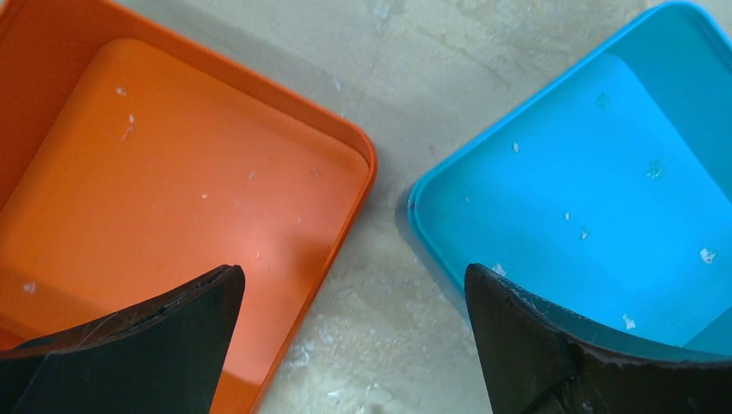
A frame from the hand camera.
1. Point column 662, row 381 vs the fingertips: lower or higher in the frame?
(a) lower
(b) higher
a
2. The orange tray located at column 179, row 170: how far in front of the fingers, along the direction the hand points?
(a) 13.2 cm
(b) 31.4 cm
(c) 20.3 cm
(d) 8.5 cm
d
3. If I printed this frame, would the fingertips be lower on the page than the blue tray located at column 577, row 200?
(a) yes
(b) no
a
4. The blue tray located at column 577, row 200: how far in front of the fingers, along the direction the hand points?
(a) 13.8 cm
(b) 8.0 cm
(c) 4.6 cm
b
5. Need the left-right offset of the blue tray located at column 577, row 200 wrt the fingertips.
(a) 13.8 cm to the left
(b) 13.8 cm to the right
b
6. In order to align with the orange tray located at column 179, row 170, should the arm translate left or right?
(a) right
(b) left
b
